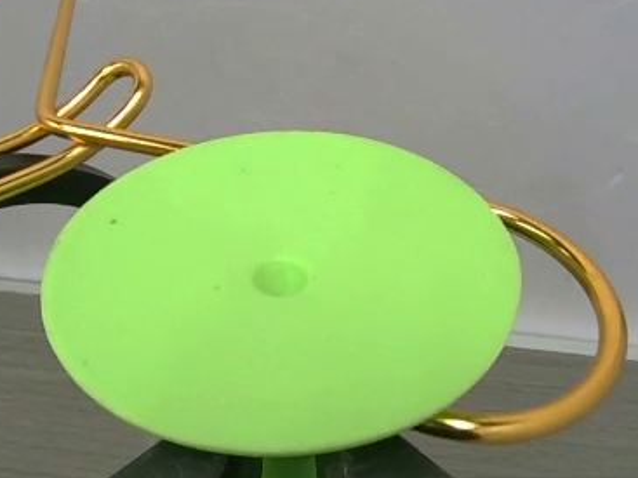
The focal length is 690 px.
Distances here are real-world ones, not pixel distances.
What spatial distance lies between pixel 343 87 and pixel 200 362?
325 mm

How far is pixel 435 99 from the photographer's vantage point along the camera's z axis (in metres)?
0.393

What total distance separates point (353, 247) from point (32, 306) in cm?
46.0

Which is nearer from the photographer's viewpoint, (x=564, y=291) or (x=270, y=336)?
(x=270, y=336)

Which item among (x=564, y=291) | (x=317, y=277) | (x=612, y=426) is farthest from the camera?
(x=564, y=291)

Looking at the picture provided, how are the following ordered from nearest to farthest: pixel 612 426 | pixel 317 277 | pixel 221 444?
pixel 221 444 < pixel 317 277 < pixel 612 426

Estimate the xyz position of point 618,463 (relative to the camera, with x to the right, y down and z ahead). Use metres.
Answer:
(0.172, 0.129, 0.387)

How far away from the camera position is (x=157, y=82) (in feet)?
1.380

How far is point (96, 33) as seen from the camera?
0.409m

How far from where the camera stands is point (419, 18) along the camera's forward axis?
0.367m

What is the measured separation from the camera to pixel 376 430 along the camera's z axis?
8.6 centimetres

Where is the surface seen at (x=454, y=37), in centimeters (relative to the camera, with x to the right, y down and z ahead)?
(7.1, -10.5, 37.0)

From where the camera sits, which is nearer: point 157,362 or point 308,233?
point 157,362

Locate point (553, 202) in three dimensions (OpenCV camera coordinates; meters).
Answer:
(0.141, -0.021, 0.419)

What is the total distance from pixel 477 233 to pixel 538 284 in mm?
364

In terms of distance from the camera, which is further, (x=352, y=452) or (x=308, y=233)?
(x=308, y=233)

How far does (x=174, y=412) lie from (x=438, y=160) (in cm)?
35.0

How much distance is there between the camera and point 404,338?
0.097m

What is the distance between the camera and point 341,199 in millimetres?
124

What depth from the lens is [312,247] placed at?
0.368ft

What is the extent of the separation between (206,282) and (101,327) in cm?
1.7

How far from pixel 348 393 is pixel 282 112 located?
1.120 feet

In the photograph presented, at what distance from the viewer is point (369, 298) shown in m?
0.104
